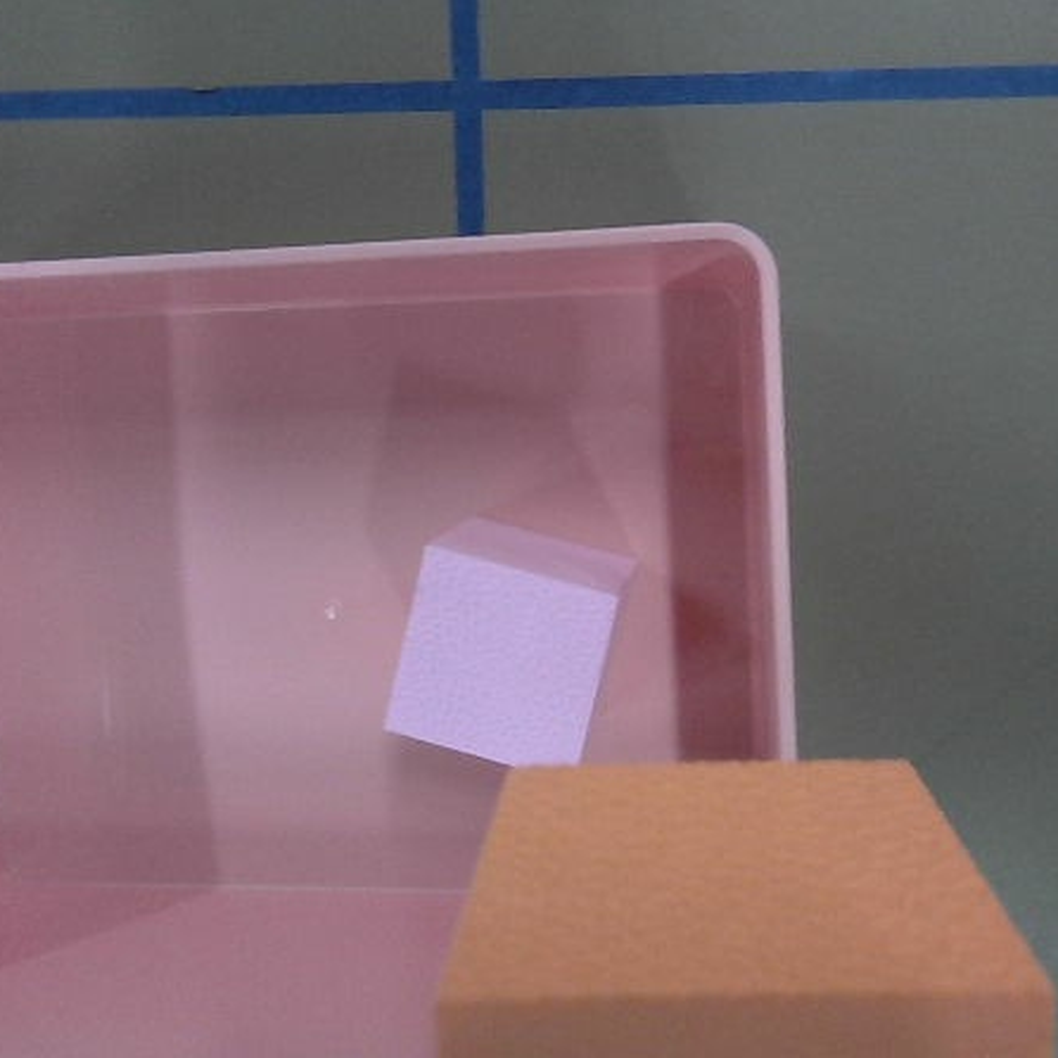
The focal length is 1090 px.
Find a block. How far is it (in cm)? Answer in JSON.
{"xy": [719, 909], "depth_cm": 9.9}
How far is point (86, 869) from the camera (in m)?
0.43
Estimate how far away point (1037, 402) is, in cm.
37.0
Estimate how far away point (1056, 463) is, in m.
0.37
